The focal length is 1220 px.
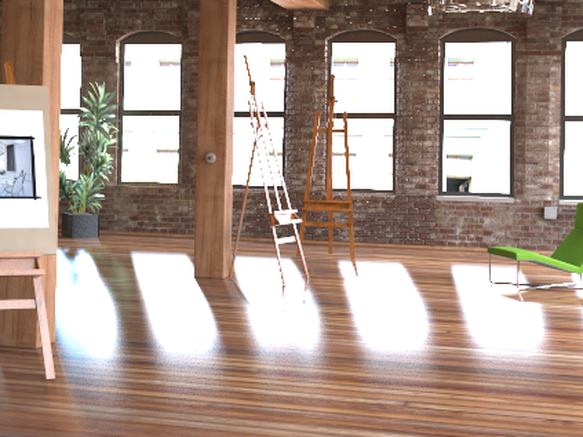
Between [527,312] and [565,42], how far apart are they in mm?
6693

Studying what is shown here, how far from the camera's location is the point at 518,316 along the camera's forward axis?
9.72 m

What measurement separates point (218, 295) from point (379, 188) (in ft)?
20.8

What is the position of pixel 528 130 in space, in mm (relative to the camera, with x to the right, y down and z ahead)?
(2954, -1124, 15764)

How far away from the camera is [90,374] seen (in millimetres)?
6616

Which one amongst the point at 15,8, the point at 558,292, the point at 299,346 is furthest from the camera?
the point at 558,292

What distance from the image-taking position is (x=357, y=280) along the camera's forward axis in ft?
39.1

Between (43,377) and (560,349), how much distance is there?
345cm

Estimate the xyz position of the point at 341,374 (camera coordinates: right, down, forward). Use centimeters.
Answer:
(27, 86, 695)

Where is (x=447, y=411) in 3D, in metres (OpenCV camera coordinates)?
(0.73, 0.92, 6.09)

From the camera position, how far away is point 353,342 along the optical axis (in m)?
8.09

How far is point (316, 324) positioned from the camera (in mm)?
8842

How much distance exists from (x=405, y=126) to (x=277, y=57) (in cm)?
198

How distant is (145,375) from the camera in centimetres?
665

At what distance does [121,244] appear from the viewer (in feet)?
49.8

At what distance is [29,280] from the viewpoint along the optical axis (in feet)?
24.0

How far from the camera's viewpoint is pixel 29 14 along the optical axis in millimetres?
7234

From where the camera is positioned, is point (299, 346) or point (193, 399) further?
point (299, 346)

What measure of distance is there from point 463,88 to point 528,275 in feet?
12.4

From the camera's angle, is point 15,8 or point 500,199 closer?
point 15,8

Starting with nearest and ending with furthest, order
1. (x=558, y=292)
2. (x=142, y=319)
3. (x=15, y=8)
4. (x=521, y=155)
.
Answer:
1. (x=15, y=8)
2. (x=142, y=319)
3. (x=558, y=292)
4. (x=521, y=155)

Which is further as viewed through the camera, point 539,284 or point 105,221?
point 105,221

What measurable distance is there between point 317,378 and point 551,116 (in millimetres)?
9686
